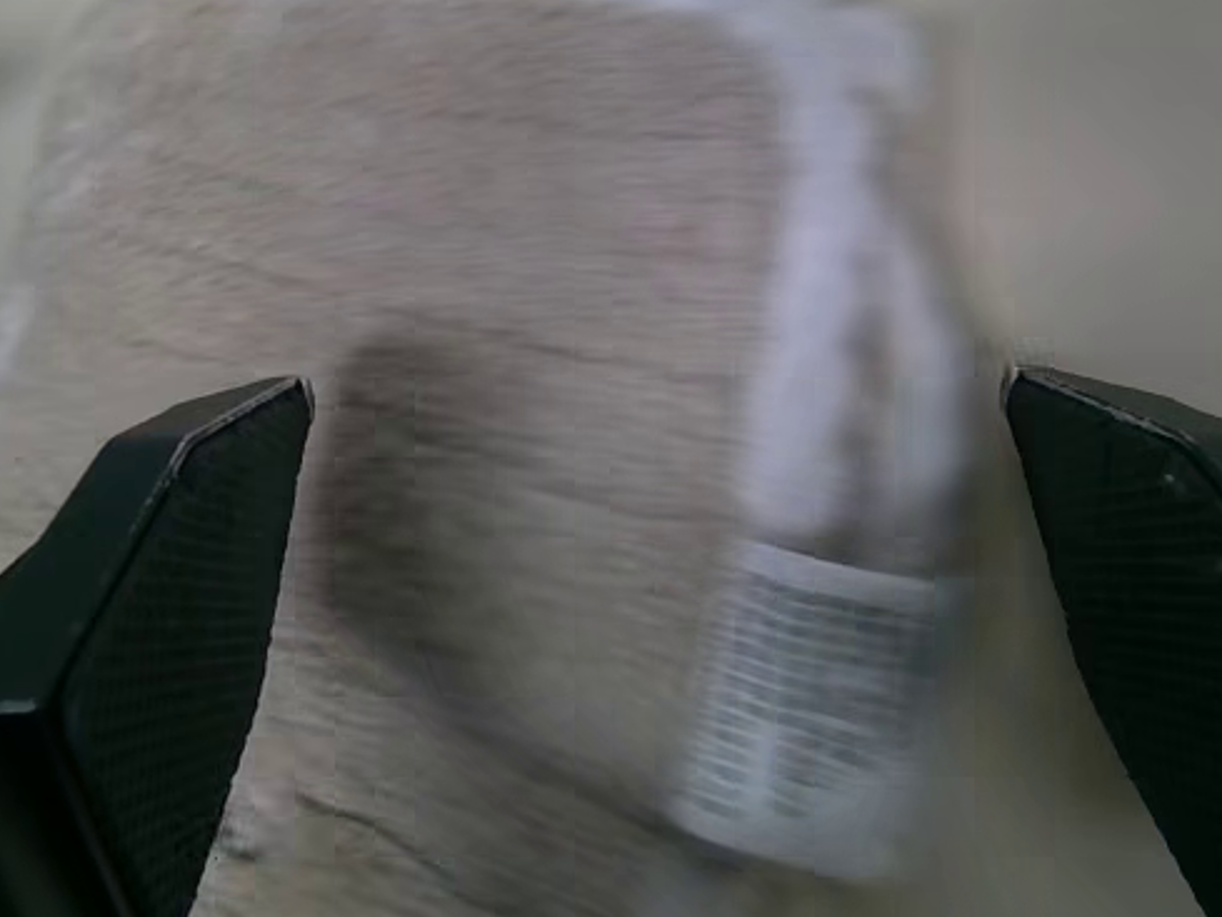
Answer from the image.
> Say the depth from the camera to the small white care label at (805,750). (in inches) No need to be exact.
Approximately 3 inches
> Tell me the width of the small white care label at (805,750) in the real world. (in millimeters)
Approximately 19 millimeters
